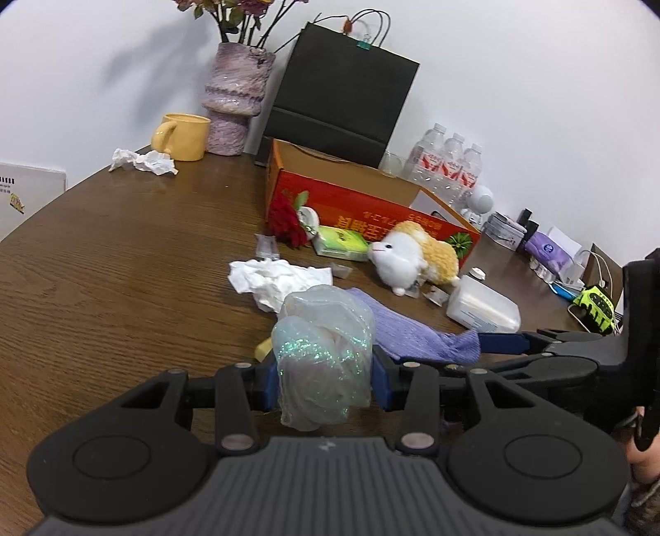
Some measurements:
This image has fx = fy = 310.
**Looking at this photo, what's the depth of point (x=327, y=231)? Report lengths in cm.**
36.4 cm

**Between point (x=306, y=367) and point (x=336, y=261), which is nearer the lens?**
point (x=306, y=367)

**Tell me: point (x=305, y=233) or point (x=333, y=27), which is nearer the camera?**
point (x=305, y=233)

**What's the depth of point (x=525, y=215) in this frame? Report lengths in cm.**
84.4 cm

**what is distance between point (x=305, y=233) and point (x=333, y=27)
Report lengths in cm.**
55.4 cm

